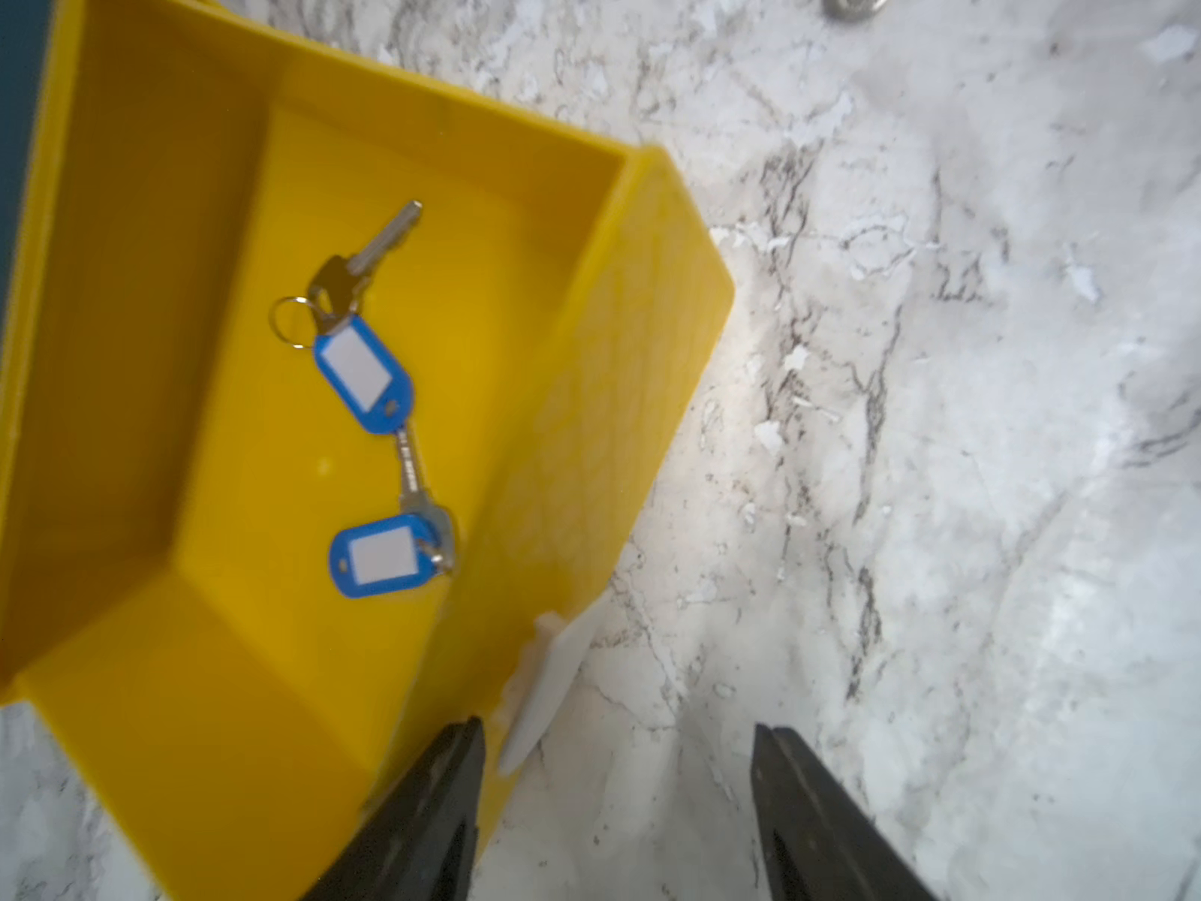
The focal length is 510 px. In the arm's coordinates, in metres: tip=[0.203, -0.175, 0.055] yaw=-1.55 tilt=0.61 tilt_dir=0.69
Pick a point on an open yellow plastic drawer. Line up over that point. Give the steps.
Open yellow plastic drawer: pixel (118, 233)
Spot straight below the gripper: (680, 656)
Offset right in the picture ~ -0.170 m
Offset up in the picture ~ 0.119 m
Picture right, in the arm's axes = (cos(yaw), sin(yaw)) = (cos(-1.55), sin(-1.55)) = (0.021, -1.000)
Picture up, in the arm's axes = (-sin(yaw), cos(yaw)) = (1.000, 0.021)
Move = offset right * picture right + offset up * picture up = -0.170 * (0.021, -1.000) + 0.119 * (1.000, 0.021) = (0.115, 0.172) m
Target = tip + move = (0.203, -0.175) + (0.115, 0.172) = (0.318, -0.003) m
Length of the move = sqrt(0.115**2 + 0.172**2) = 0.207 m
Lined up before the move (within 0.02 m)? 0.207 >= 0.02, so no
